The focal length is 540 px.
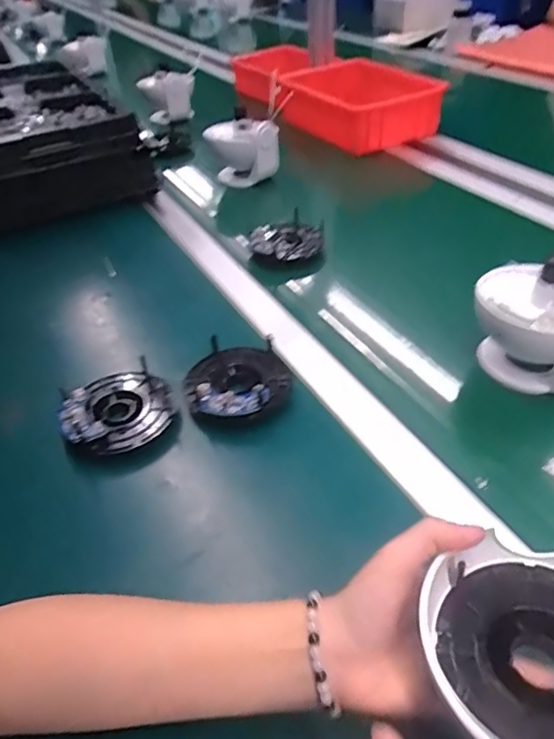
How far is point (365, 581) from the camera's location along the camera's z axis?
0.279 meters

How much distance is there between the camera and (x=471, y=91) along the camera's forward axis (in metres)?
1.498

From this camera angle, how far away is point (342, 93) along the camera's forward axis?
1127 millimetres

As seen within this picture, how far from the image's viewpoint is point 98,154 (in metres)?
0.783

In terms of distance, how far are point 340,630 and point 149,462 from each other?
0.255 m

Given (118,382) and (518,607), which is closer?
(518,607)

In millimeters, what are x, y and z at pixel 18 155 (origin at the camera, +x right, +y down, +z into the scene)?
(-352, -291, 736)

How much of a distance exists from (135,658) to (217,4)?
102.36 inches

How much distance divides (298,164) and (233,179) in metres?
0.215

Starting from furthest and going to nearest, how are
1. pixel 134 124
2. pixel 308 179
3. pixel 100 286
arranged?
pixel 308 179 → pixel 134 124 → pixel 100 286

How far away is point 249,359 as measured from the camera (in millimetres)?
540

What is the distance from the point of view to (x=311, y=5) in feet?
3.269

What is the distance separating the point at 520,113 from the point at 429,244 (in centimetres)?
68.9

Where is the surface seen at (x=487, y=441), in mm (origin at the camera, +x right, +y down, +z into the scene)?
(219, 75, 563)

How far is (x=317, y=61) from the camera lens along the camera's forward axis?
107.2 centimetres

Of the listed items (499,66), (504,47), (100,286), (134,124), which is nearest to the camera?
(100,286)

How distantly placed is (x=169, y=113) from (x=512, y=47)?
0.988m

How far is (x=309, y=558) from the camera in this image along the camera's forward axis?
0.409 meters

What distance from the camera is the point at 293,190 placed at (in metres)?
1.135

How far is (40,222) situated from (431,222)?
81.1 cm

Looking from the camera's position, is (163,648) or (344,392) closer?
(163,648)

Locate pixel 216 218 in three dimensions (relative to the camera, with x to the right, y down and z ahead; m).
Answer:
(-0.110, -0.274, 0.985)

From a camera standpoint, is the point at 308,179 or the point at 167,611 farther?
the point at 308,179
